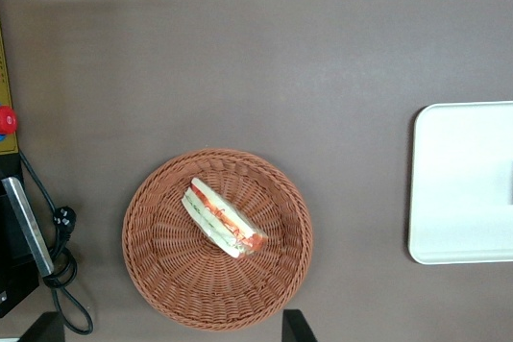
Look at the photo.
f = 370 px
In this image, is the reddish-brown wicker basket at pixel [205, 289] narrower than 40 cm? Yep.
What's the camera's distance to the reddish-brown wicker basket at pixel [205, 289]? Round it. 64 cm.
